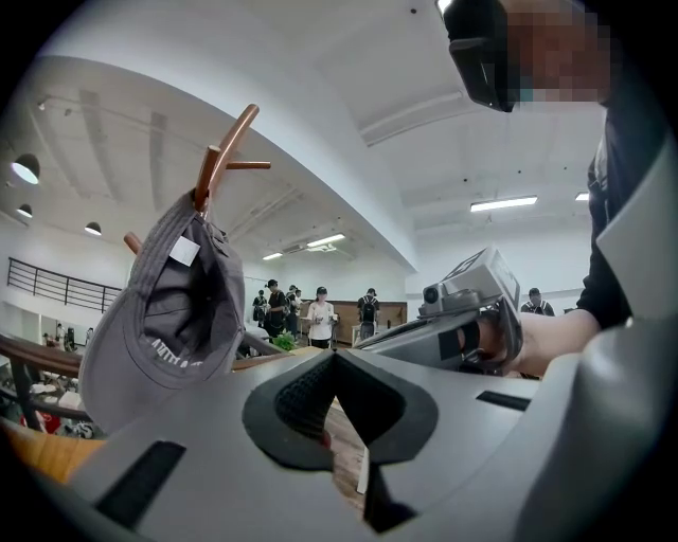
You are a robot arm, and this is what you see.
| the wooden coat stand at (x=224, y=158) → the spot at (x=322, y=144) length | 1.28 meters |
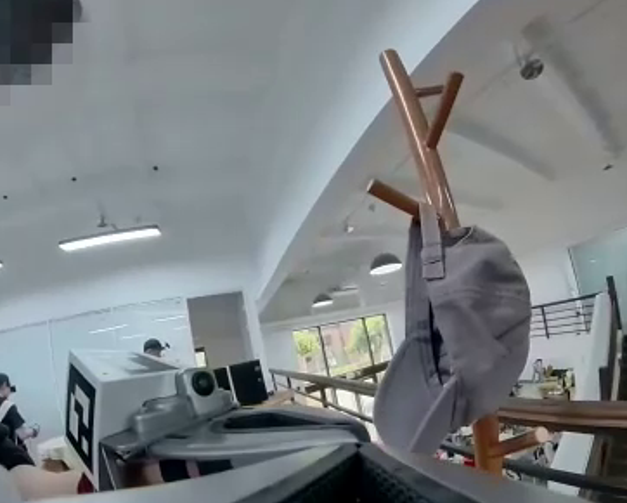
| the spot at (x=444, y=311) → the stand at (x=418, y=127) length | 0.26 meters |
